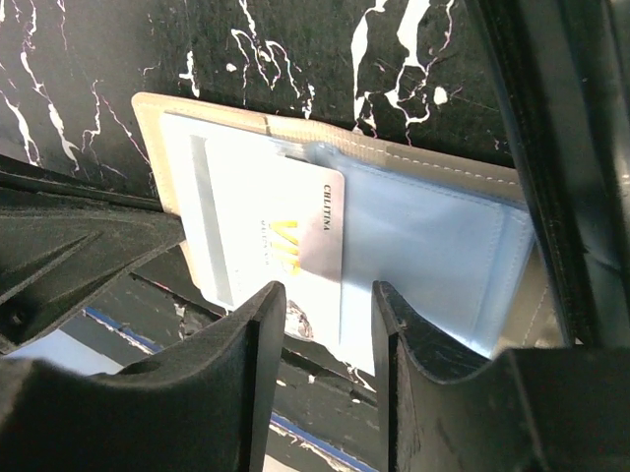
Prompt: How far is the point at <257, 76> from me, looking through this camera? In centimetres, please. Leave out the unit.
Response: 14.3

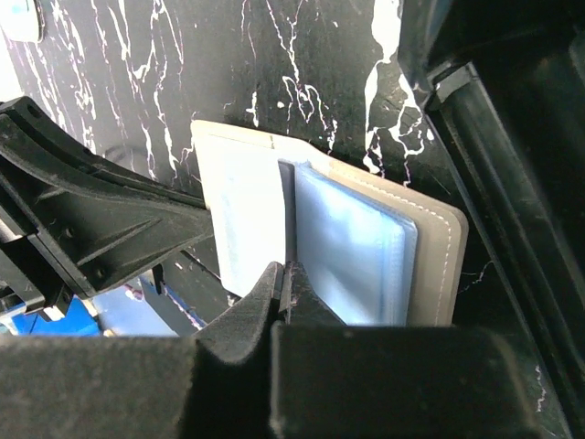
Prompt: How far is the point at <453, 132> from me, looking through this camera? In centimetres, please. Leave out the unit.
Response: 7.9

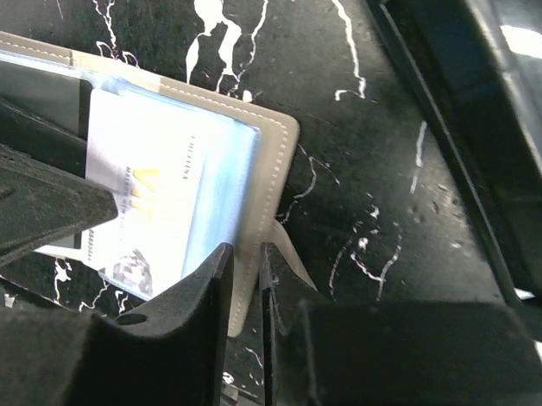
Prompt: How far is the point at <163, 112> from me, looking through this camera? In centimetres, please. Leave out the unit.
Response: 14.6

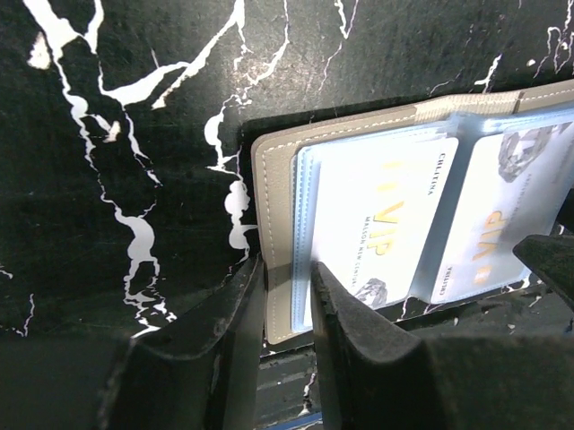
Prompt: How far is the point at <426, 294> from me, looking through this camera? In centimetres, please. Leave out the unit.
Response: 18.1

